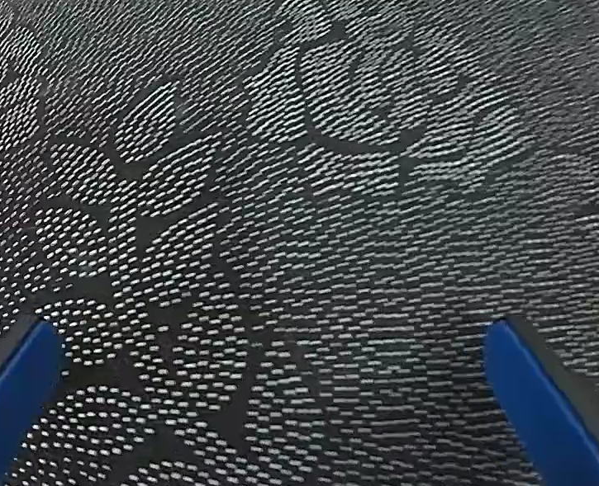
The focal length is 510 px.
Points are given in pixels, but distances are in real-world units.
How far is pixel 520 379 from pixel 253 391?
0.06 meters

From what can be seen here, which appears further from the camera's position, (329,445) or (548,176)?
(548,176)

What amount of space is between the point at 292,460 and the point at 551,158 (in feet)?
0.38

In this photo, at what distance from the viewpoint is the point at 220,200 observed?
0.14 meters

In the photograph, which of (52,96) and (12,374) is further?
(52,96)

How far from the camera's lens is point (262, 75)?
0.16 m

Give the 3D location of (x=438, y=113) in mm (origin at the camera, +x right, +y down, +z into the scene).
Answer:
(44, -40, 153)

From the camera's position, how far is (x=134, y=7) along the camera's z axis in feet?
0.58

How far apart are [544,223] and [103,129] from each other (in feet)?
0.45

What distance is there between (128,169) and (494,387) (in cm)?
11.3

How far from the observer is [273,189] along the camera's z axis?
0.14 metres

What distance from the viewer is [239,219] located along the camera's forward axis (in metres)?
0.14

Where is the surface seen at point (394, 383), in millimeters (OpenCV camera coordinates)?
(22, 34, 116)

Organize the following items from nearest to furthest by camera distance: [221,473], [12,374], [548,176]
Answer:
[12,374] < [221,473] < [548,176]

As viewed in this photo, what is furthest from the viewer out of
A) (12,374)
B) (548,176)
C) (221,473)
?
(548,176)

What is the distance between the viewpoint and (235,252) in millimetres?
130

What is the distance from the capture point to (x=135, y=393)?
11.3 centimetres

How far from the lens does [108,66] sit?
160 millimetres

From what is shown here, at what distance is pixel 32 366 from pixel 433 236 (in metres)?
0.10

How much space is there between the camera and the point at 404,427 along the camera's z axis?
11.1 centimetres

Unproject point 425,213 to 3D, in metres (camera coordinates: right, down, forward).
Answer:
(0.034, -0.008, 0.136)

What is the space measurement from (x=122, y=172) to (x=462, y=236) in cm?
9.8

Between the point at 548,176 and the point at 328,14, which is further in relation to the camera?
the point at 328,14
